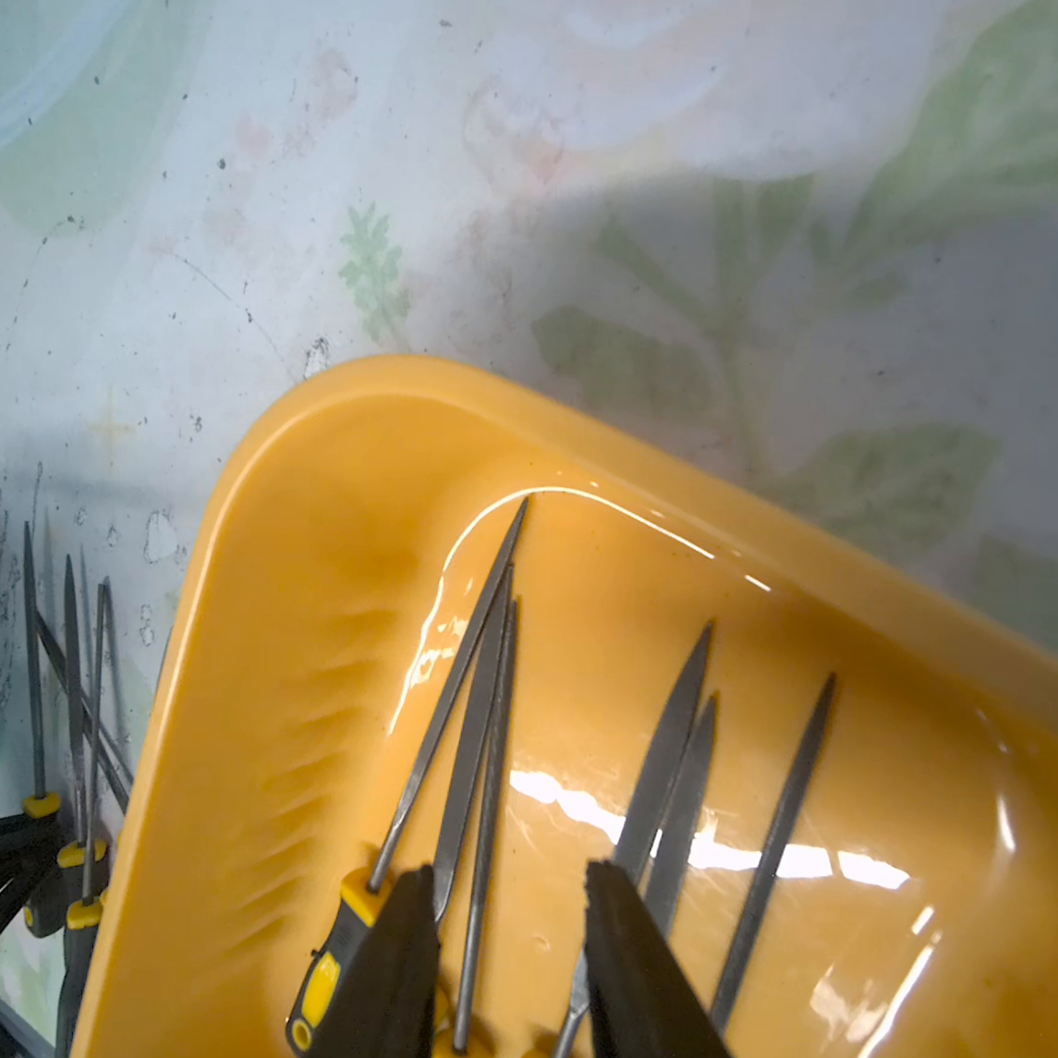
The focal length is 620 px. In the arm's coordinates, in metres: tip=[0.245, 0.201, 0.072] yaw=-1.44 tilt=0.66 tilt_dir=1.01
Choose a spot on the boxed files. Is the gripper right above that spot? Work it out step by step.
Boxed files: at (664, 760)
Where the gripper would land: (625, 755)
Offset right in the image ≈ 0.009 m
Offset up in the image ≈ 0.001 m
Image right, in the arm's axes = (cos(yaw), sin(yaw)) = (cos(-1.44), sin(-1.44)) = (0.130, -0.991)
Image up, in the arm's axes = (-sin(yaw), cos(yaw)) = (0.991, 0.130)
Move = offset right · image right + offset up · image up = 0.009 · (0.130, -0.991) + 0.001 · (0.991, 0.130) = (0.002, -0.009) m
Target = tip + move = (0.245, 0.201) + (0.002, -0.009) = (0.247, 0.192) m
Distance to move = √(0.002² + (-0.009)²) = 0.009 m
Lined up (within 0.02 m)? 0.009 < 0.02, so yes
